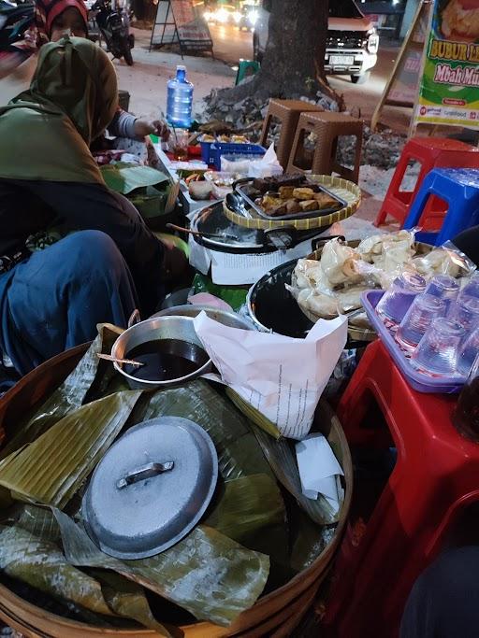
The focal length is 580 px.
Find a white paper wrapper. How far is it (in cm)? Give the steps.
Pixel: (275, 368)
Endpoints: (198, 336), (326, 383)
Size in pixels = sqrt((326 - 198)^2 + (383 - 336)^2) = 136 px
Actual size ≈ 23.1 cm
Depth = focal length * actual size / size in pixels = 580 * 23.1 / 136 = 98.5 cm
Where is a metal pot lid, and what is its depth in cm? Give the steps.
Pixel: (150, 488)
Endpoints: (101, 549), (200, 428)
Size in pixels = sqrt((200 - 101)^2 + (549 - 428)^2) = 156 px
Actual size ≈ 24.7 cm
Depth = focal length * actual size / size in pixels = 580 * 24.7 / 156 = 91.8 cm
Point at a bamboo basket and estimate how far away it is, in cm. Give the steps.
Pixel: (309, 221)
Endpoints: (233, 222), (360, 195)
Size in pixels = sqrt((360 - 233)^2 + (222 - 195)^2) = 130 px
Actual size ≈ 37.3 cm
Depth = focal length * actual size / size in pixels = 580 * 37.3 / 130 = 166.4 cm
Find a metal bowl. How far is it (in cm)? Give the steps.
Pixel: (210, 312)
Endpoints: (152, 315), (252, 322)
Size in pixels = sqrt((252 - 152)^2 + (322 - 315)^2) = 100 px
Actual size ≈ 21.3 cm
Depth = focal length * actual size / size in pixels = 580 * 21.3 / 100 = 123.5 cm
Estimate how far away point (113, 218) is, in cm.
162.9
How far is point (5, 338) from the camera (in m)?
1.586
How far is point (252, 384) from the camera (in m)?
1.021
